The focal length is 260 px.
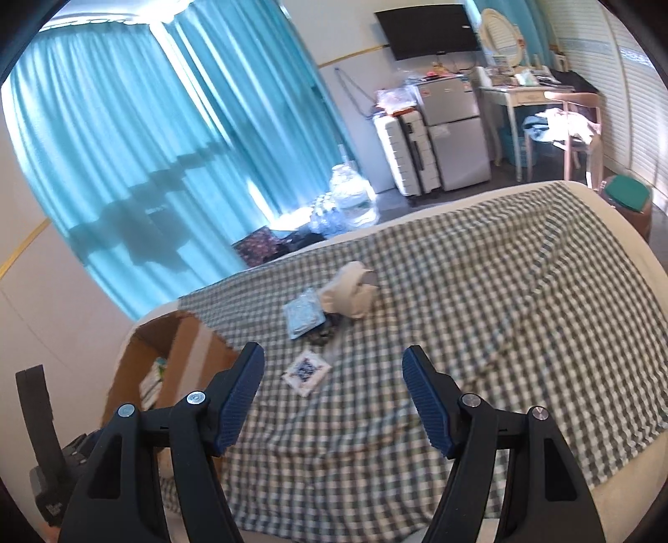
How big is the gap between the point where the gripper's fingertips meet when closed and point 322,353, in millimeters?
290

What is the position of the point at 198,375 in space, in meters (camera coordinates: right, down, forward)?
(-0.218, 0.153, 0.351)

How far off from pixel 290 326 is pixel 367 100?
5.992ft

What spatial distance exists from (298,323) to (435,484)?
1.115 feet

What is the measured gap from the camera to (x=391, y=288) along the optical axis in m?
0.434

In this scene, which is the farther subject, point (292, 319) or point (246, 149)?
point (246, 149)

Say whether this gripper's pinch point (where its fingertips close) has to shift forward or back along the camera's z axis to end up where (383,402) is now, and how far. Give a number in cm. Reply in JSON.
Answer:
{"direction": "forward", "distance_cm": 17.6}

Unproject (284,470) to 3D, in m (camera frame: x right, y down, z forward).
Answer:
(-0.069, 0.264, 0.280)

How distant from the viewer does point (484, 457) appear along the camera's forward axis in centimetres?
4.7

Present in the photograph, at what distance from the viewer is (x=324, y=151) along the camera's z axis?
1.916 meters

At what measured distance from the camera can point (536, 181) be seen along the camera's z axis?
1.299 metres

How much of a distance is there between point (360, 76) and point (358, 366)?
6.375ft

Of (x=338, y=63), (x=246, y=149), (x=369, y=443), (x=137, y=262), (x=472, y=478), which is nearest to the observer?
(x=472, y=478)

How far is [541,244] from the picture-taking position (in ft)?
1.117

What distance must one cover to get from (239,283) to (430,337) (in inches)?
17.76

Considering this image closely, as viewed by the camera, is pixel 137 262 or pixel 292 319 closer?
pixel 292 319

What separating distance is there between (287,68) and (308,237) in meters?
1.361

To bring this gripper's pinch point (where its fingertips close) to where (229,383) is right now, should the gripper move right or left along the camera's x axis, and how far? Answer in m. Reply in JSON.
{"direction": "left", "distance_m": 0.039}

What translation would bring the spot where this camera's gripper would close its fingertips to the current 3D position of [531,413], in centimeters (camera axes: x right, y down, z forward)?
(6.6, 0.9, -7.0)

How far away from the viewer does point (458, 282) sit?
380mm

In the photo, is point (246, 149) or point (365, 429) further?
point (246, 149)

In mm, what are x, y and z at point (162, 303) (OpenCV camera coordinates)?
(-804, 108, 1004)

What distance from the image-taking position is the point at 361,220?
1.665 meters

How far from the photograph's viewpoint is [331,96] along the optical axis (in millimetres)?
1560

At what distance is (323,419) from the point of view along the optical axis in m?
0.322

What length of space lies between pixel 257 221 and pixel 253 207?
125mm

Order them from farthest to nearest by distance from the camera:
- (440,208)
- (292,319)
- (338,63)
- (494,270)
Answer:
(338,63)
(440,208)
(292,319)
(494,270)
